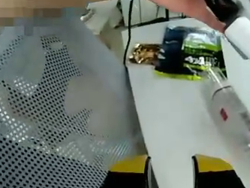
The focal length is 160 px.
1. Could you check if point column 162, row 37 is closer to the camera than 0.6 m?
yes
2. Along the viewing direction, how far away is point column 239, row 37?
It's about 7.1 cm away.
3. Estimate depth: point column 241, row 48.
Somewhere near 7.6 cm.
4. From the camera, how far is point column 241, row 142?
Close to 14.8 cm.
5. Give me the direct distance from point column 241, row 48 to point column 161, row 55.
I'd say 19.7 cm.
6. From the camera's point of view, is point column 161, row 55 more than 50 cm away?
no
